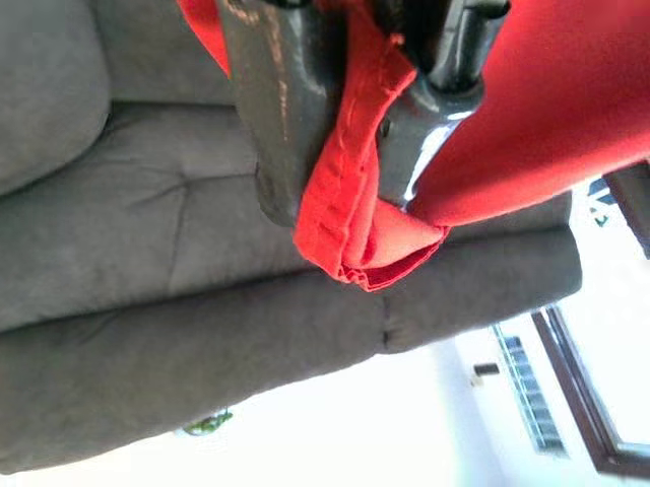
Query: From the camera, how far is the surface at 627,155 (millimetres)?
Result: 87mm
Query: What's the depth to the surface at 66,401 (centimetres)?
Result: 58.7cm
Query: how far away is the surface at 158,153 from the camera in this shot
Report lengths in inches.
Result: 25.9in
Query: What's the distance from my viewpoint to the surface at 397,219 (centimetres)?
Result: 7.3cm
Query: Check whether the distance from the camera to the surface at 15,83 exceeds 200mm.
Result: yes
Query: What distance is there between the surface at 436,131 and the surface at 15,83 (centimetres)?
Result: 53.0cm
